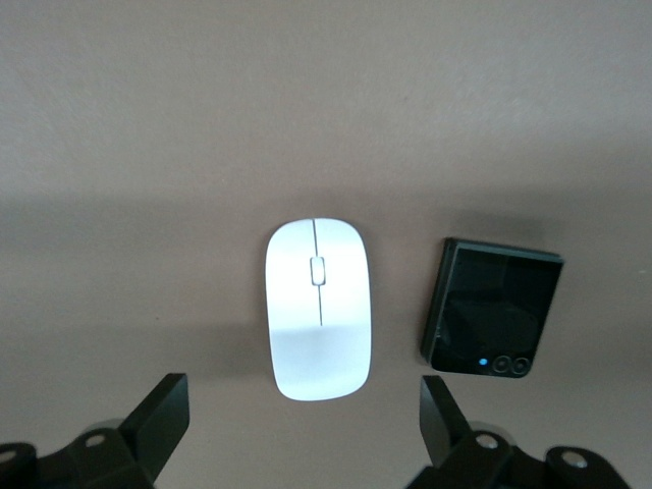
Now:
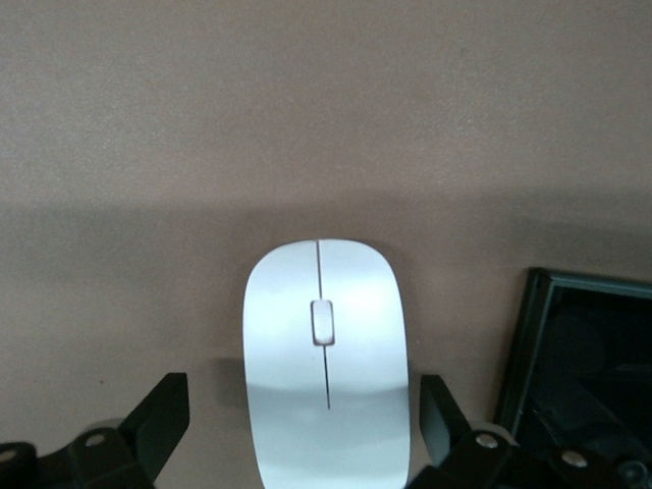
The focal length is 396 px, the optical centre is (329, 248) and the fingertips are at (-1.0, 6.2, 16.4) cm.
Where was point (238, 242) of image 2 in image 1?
[258, 220]
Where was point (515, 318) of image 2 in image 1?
[436, 271]
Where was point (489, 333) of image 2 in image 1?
[420, 281]
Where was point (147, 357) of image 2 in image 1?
[192, 298]
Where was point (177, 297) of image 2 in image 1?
[214, 258]
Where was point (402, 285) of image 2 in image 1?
[367, 249]
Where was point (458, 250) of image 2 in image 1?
[401, 226]
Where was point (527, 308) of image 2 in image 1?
[443, 263]
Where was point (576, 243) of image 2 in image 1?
[474, 222]
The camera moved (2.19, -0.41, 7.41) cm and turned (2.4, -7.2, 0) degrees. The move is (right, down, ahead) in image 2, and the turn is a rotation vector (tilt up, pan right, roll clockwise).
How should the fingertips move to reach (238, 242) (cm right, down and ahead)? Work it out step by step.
In image 1: (258, 220)
Lens distortion: small
With the camera's turn undone = (258, 220) rotated by (-2.4, 7.2, 0) degrees = (309, 237)
Parallax in x = 309 - 238 = 71 px
Pixels from centre = 309 - 329 = -20 px
Depth = (focal length * move right - pixels from centre * move ahead) / parallax = (396 * 2.19 - (-20) * 7.41) / 71 = (867.24 - (-148.2)) / 71 = 1015.44 / 71 = 14.3 cm
Right of the camera = (x - centre x) * depth / focal length = (238 - 329) * 14.3 / 396 = -3.3 cm
Down from the camera = (y - centre y) * depth / focal length = (242 - 248) * 14.3 / 396 = -0.2 cm
From the fingertips = (right, down, depth) - fingertips = (-3.3, -0.2, 14.3) - (-1.0, 6.2, 16.4) = (-2.3, -6.4, -2.1) cm
If I closed now, would that point be between the fingertips? no
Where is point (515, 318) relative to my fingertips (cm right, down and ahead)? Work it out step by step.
In image 1: (436, 271)
Lens distortion: small
With the camera's turn undone = (436, 271) rotated by (-2.4, 7.2, 0) degrees = (492, 289)
Parallax in y = 289 - 318 = -29 px
Pixels from centre = 289 - 248 = 41 px
Depth = (focal length * move down - pixels from centre * move ahead) / parallax = (396 * (-0.41) - 41 * 7.41) / (-29) = (-162.36 - 303.81) / (-29) = -466.17 / (-29) = 16.1 cm
Right of the camera = (x - centre x) * depth / focal length = (515 - 329) * 16.1 / 396 = 7.6 cm
Down from the camera = (y - centre y) * depth / focal length = (318 - 248) * 16.1 / 396 = 2.8 cm
From the fingertips = (right, down, depth) - fingertips = (7.6, 2.8, 16.1) - (-1.0, 6.2, 16.4) = (8.6, -3.4, -0.3) cm
If I closed now, would that point be between the fingertips? no
